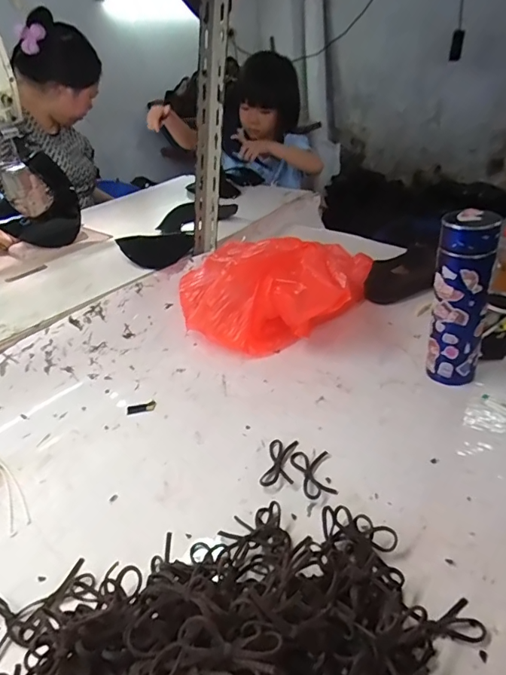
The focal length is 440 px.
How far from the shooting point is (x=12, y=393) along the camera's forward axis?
2.091ft

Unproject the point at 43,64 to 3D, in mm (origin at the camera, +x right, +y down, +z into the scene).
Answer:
(-555, -722, 1167)

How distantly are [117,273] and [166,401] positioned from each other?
30.9 centimetres

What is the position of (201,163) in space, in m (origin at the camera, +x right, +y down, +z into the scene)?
(-0.095, -0.321, 0.813)

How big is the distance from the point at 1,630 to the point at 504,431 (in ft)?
1.813

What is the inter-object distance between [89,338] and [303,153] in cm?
77.9

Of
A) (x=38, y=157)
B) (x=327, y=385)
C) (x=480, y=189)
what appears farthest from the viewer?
(x=480, y=189)

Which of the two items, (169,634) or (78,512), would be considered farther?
(78,512)

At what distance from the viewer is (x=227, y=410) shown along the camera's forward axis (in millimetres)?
611

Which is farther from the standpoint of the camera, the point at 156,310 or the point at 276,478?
the point at 156,310

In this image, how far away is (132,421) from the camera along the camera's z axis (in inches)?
24.20

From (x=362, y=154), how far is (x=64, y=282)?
2.246 m

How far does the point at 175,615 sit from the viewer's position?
0.332 m

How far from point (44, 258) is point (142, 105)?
1.704m

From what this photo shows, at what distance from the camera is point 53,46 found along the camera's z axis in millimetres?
1151

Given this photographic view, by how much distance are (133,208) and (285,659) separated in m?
1.277

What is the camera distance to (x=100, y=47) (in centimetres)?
217.9

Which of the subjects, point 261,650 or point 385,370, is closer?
point 261,650

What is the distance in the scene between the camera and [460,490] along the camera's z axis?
46.0 cm

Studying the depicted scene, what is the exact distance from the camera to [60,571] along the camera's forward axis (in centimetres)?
43.7

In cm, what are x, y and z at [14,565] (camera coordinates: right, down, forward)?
(-24.2, 23.1, 44.7)

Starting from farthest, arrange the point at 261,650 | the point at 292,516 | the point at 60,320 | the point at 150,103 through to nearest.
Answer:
the point at 150,103
the point at 60,320
the point at 292,516
the point at 261,650

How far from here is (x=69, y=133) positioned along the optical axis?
4.289 feet
